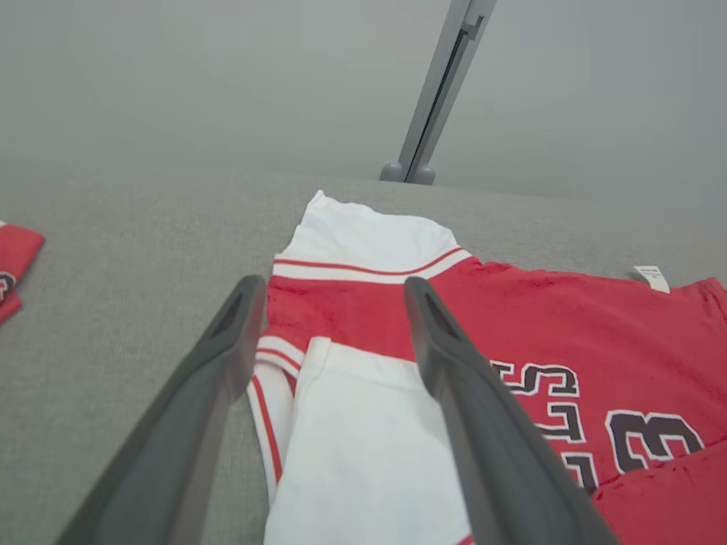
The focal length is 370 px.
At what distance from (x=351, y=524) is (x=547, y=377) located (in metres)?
0.163

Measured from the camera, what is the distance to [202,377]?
2.84 inches

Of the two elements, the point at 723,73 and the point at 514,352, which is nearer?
the point at 514,352

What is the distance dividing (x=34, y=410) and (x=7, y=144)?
2.164ft

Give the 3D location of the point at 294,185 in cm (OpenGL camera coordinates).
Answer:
(-7.1, 8.9, -37.3)

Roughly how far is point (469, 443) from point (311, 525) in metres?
0.132

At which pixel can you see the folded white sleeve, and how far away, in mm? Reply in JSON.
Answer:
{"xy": [355, 462], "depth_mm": 188}

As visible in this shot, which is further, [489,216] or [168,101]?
[168,101]

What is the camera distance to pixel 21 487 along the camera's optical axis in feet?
0.510

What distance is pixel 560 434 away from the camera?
22.9 centimetres

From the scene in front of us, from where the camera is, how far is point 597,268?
36.3 centimetres

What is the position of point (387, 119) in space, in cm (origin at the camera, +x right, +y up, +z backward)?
(4.2, 27.3, -65.4)

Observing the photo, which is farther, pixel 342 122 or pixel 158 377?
pixel 342 122

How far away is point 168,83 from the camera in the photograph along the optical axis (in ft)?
1.818

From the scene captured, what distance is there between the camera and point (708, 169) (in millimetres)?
851

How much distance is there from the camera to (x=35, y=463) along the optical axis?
6.41 inches

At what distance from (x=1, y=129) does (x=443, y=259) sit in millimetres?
744

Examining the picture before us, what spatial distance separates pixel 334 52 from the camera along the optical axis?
0.562 meters
